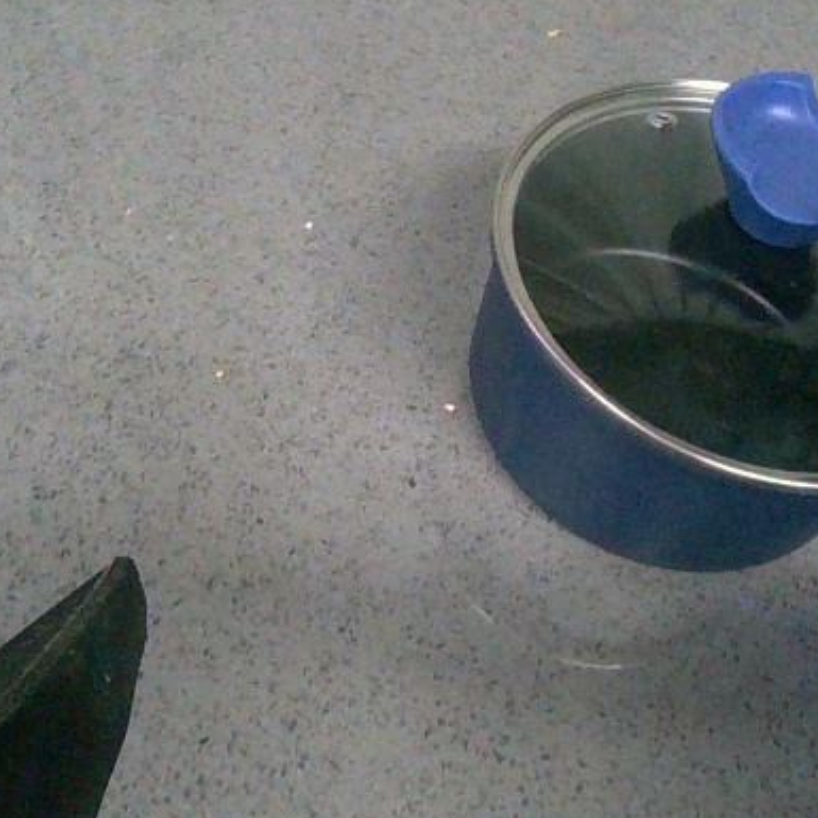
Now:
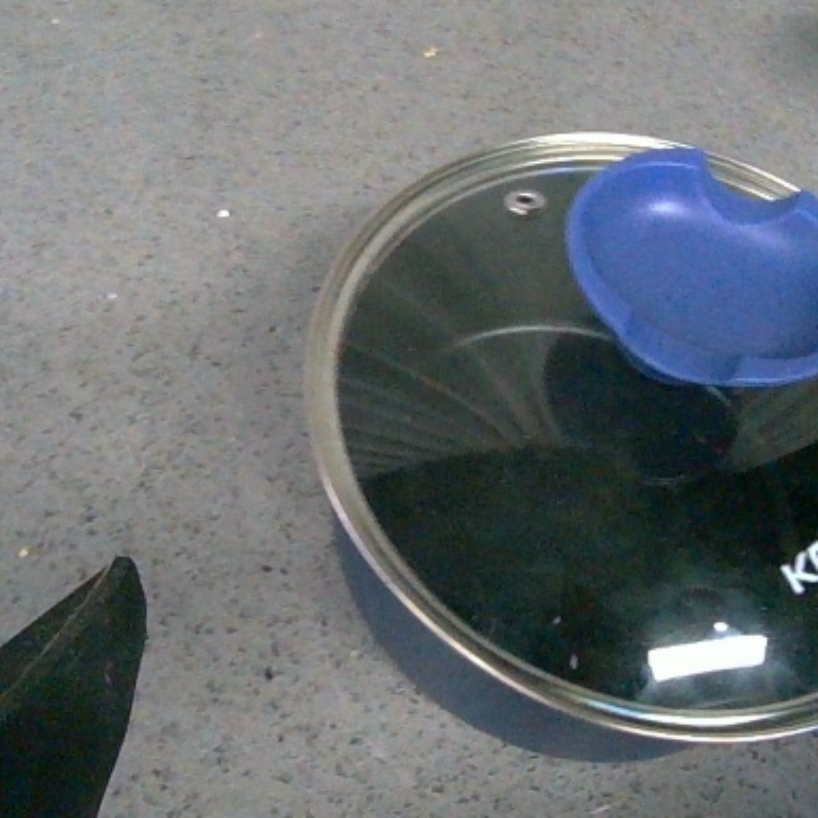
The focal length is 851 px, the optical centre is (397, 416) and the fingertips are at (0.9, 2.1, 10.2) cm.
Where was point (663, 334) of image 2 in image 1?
[777, 192]
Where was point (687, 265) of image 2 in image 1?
[795, 152]
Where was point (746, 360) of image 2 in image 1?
out of view
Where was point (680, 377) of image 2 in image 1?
[788, 220]
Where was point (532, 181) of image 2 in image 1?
[662, 112]
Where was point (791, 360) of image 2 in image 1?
out of view
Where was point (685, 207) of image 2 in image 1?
[795, 114]
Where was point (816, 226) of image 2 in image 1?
out of view
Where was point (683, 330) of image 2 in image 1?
[790, 192]
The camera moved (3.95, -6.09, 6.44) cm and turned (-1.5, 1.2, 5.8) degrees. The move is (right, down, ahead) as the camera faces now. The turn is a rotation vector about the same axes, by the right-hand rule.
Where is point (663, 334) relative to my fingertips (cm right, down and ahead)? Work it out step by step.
Same point in image 1: (777, 192)
Lens distortion: small
Corrected for the turn = (777, 192) rotated by (1.5, -1.2, -5.8) degrees = (733, 134)
Disparity in y = 134 - 334 = -200 px
Pixels from centre = 134 - 416 = -282 px
Depth = (focal length * move down - pixels from centre * move ahead) / disparity = (851 * (-6.09) - (-282) * 6.44) / (-200) = (-5182.59 - (-1816.08)) / (-200) = -3366.51 / (-200) = 16.8 cm
Right of the camera = (x - centre x) * depth / focal length = (663 - 397) * 16.8 / 851 = 5.3 cm
Down from the camera = (y - centre y) * depth / focal length = (334 - 416) * 16.8 / 851 = -1.6 cm
From the fingertips = (right, down, depth) - fingertips = (5.3, -1.6, 16.8) - (0.9, 2.1, 10.2) = (4.4, -3.7, 6.6) cm
Between the fingers? no
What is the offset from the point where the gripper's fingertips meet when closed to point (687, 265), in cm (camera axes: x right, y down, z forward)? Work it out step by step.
Same point in image 1: (795, 152)
Lens distortion: small
Corrected for the turn = (795, 152) rotated by (1.5, -1.2, -5.8) degrees = (747, 92)
Disparity in y = 92 - 265 = -173 px
Pixels from centre = 92 - 416 = -324 px
Depth = (focal length * move down - pixels from centre * move ahead) / disparity = (851 * (-6.09) - (-324) * 6.44) / (-173) = (-5182.59 - (-2086.56)) / (-173) = -3096.03 / (-173) = 17.9 cm
Right of the camera = (x - centre x) * depth / focal length = (687 - 397) * 17.9 / 851 = 6.1 cm
Down from the camera = (y - centre y) * depth / focal length = (265 - 416) * 17.9 / 851 = -3.2 cm
From the fingertips = (right, down, depth) - fingertips = (6.1, -3.2, 17.9) - (0.9, 2.1, 10.2) = (5.2, -5.3, 7.7) cm
Between the fingers? no
